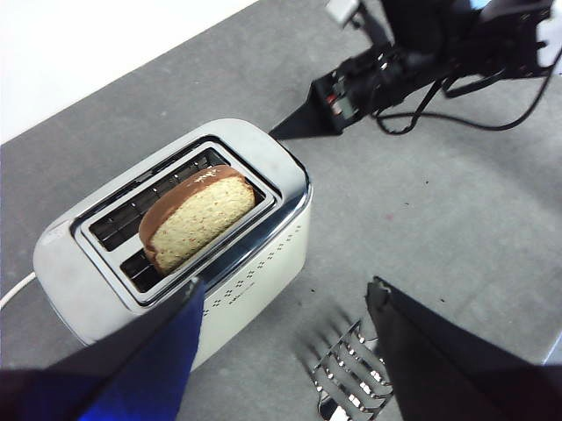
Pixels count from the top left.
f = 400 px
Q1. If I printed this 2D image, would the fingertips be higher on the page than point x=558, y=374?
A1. Yes.

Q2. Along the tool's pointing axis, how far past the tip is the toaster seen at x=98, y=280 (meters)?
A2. 0.181 m.

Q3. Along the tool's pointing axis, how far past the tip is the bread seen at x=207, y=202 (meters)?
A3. 0.204 m.

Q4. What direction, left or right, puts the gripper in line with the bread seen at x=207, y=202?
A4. Left.

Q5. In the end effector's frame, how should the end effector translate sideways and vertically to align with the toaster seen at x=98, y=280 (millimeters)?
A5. Left by 159 mm and down by 102 mm.

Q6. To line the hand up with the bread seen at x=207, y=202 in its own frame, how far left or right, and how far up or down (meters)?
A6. Left by 0.068 m and down by 0.039 m.

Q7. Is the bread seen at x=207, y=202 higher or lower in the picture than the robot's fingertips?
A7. Higher.

